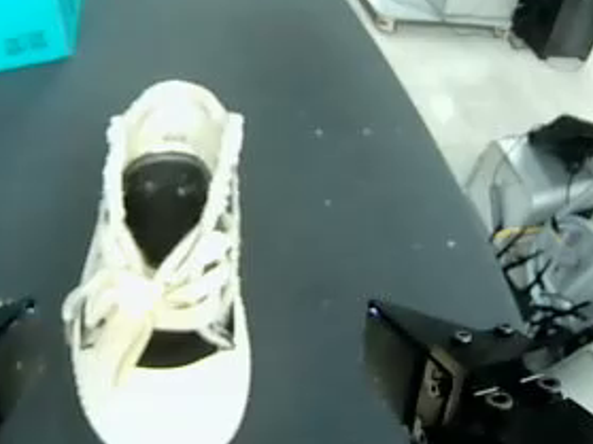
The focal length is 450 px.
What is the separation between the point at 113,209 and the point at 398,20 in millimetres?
1886

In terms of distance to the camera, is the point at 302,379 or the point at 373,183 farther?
the point at 373,183

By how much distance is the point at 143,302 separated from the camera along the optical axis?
190 mm

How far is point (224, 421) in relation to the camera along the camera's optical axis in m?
0.212

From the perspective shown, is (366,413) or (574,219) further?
(574,219)

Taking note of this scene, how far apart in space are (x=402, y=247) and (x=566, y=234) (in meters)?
0.819

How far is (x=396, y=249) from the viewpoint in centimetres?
32.2

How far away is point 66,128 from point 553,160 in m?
1.109

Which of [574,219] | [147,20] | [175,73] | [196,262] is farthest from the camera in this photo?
[574,219]

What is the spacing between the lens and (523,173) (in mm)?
992

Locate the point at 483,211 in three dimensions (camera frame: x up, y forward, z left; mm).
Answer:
(13, 1121, -497)

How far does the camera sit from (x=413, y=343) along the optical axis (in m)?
0.089

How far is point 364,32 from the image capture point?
489mm

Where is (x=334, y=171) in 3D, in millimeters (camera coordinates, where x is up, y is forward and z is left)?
(40, 358, -31)

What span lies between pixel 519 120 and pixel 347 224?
1.564 meters

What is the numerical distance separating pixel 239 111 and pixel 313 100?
7.1cm

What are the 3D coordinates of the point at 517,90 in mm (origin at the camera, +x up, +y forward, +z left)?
(508, 1703, -970)

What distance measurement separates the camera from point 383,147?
1.248 ft

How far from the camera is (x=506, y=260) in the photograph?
104.7 centimetres

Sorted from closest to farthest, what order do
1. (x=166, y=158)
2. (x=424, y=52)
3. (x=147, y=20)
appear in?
(x=166, y=158) < (x=147, y=20) < (x=424, y=52)

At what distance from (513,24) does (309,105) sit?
83.83 inches

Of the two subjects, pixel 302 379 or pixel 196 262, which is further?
pixel 302 379

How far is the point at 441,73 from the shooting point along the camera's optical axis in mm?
1693
